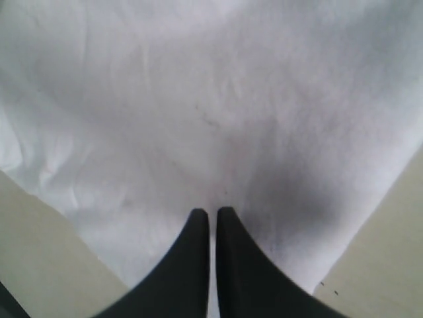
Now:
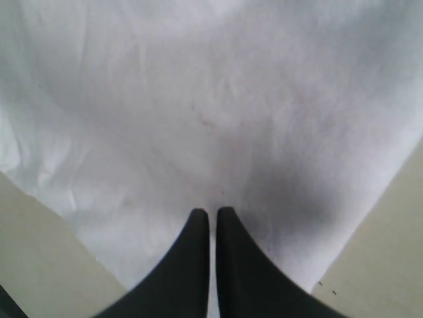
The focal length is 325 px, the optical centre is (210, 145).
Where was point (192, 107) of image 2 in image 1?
[195, 107]
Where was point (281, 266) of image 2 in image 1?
[283, 266]
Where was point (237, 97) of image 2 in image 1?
[240, 96]
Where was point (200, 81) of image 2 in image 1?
[203, 81]
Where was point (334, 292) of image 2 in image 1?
[335, 292]
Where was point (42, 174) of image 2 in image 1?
[44, 173]
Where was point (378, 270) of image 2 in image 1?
[381, 270]
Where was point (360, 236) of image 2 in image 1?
[363, 236]
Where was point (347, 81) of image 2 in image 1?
[351, 81]
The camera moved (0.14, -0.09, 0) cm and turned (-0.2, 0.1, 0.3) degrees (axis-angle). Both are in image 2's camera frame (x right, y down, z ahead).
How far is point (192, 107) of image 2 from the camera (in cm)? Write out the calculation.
Match in image 1: (195, 107)
Lens distortion: small
Without the rotation = (195, 107) rotated by (0.2, -0.1, -0.3) degrees = (194, 106)
Disparity in x = 194 - 192 = 2 px, too small to triangulate
Estimated depth: about 18.0 cm
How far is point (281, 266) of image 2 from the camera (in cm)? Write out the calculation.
Match in image 1: (283, 266)
Lens distortion: small
Without the rotation = (283, 266) rotated by (0.2, -0.1, -0.3) degrees = (283, 264)
Disparity in x = 283 - 281 = 2 px, too small to triangulate
Estimated depth: about 16.6 cm
